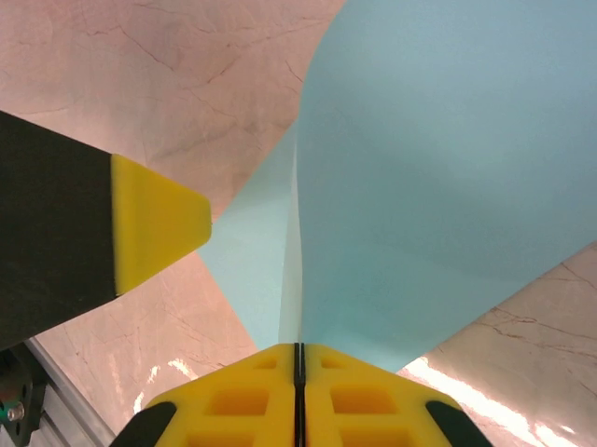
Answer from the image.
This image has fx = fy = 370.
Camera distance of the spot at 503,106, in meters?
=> 0.106 m
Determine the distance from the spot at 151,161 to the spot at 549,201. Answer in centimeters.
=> 17.9 cm
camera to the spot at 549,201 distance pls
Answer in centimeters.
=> 10.1 cm
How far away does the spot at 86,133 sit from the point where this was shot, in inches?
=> 9.2 in
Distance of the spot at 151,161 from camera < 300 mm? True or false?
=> true
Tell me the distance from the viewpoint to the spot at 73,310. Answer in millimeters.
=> 87 mm
